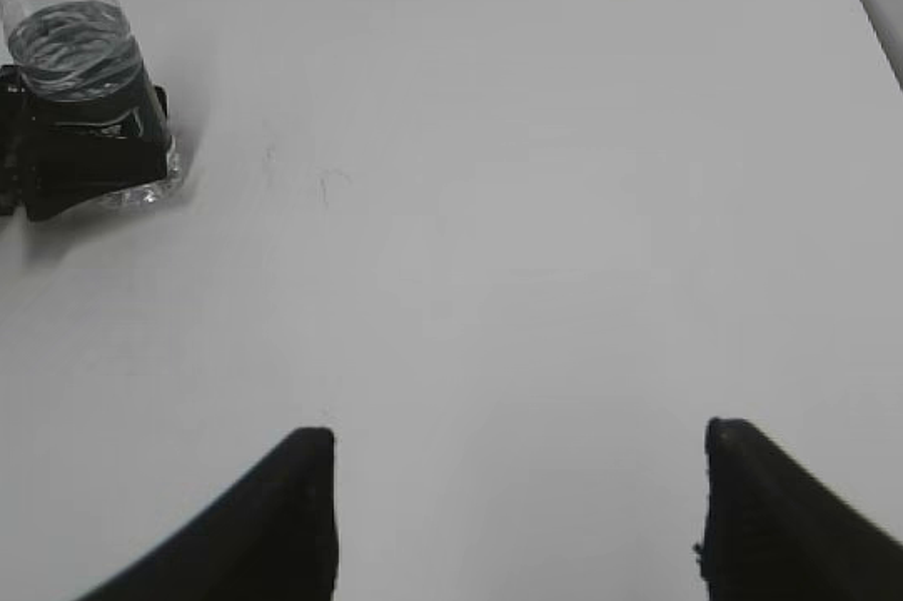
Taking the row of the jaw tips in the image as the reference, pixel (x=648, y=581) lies below it.
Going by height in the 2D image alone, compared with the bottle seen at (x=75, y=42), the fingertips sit lower.
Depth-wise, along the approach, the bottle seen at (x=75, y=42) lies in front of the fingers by 13.2 inches.
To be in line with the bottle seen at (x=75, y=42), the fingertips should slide 8.5 inches to the left.
